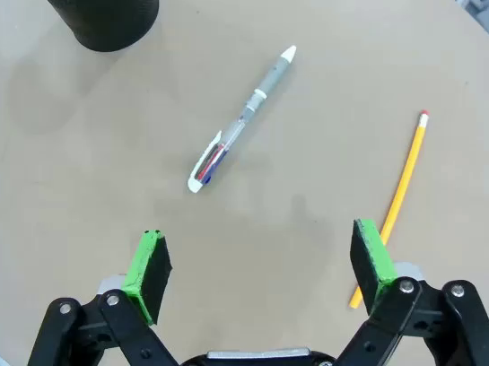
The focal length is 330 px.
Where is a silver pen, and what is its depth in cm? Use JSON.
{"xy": [201, 175], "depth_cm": 23.8}
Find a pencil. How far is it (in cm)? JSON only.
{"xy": [420, 132], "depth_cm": 27.1}
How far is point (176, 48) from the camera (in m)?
0.252
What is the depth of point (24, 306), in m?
0.212
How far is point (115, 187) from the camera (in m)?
0.235
